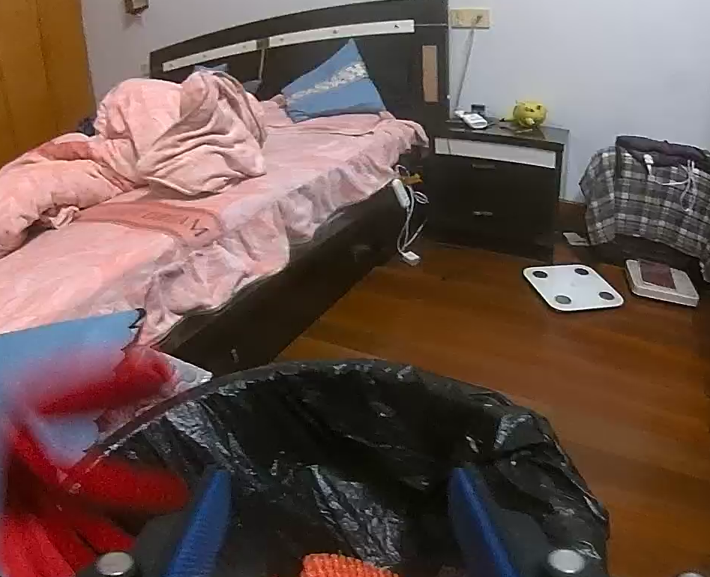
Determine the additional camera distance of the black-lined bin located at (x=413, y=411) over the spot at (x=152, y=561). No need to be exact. The gap is 244 millimeters.
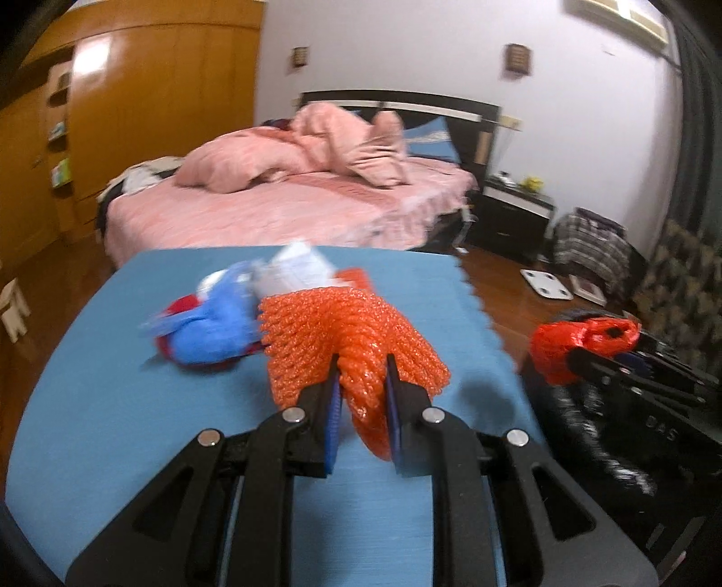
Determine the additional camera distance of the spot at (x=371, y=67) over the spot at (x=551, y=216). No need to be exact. The gap is 447 millimeters.
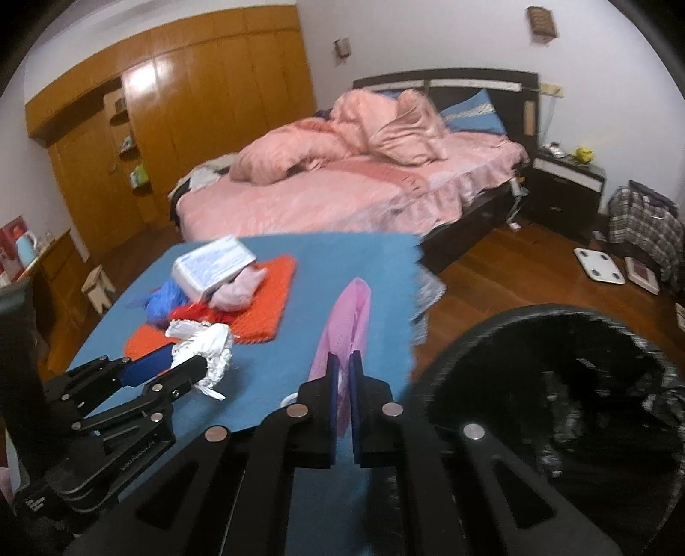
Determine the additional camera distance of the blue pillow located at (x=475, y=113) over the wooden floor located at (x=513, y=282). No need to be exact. The gap is 330 millimeters.
